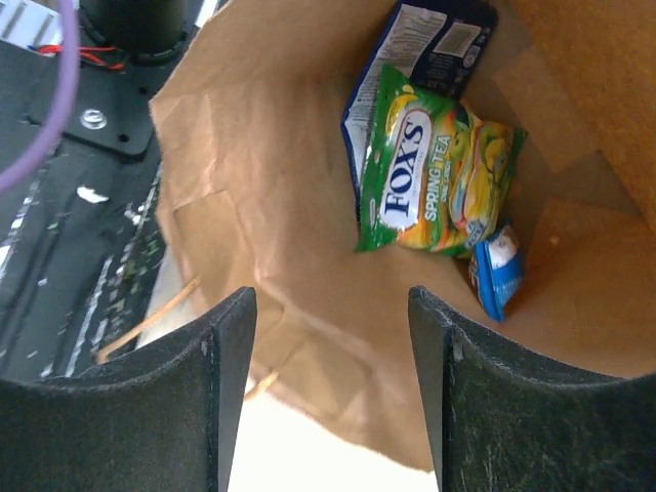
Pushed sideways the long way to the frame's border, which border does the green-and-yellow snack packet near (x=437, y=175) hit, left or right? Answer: left
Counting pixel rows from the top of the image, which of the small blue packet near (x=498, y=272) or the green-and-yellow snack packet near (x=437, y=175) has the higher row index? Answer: the small blue packet
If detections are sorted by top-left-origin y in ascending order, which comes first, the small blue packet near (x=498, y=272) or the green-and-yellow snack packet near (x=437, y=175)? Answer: the green-and-yellow snack packet
